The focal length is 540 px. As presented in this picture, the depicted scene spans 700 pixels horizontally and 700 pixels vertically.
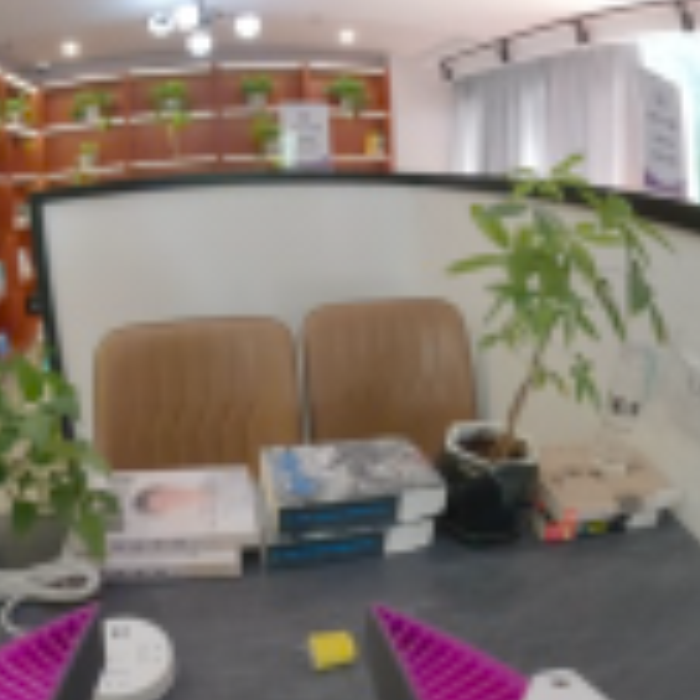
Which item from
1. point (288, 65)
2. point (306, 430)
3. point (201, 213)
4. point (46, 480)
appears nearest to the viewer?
point (46, 480)

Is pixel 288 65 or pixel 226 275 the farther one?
pixel 288 65

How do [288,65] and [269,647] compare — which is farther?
[288,65]

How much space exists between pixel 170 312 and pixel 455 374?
0.856 metres

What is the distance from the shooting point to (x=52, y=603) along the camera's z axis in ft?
1.592

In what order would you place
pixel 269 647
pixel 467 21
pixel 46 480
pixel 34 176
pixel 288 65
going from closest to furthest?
pixel 269 647
pixel 46 480
pixel 467 21
pixel 34 176
pixel 288 65

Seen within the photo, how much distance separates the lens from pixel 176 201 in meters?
1.501

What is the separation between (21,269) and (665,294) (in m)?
4.404

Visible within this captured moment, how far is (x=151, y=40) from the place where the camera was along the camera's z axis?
144.04 inches

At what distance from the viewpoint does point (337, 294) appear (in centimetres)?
169.6

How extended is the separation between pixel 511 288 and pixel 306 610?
0.418 meters

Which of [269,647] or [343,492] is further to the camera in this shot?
[343,492]

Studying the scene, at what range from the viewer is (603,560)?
0.611m

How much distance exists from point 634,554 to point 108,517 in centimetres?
68.8

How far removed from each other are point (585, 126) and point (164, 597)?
3471 mm

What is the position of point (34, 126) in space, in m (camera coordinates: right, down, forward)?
(-2.685, -2.109, 3.978)

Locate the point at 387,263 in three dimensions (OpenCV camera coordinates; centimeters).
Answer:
(12.5, -27.5, 171.3)

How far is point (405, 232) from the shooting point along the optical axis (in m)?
1.702

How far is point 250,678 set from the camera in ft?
1.418

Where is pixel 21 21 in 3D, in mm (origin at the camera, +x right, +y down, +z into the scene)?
(-1867, -2160, 2461)

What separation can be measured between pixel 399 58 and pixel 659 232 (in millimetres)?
4587

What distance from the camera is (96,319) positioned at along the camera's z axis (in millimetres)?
1514

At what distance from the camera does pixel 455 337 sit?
1.310 metres
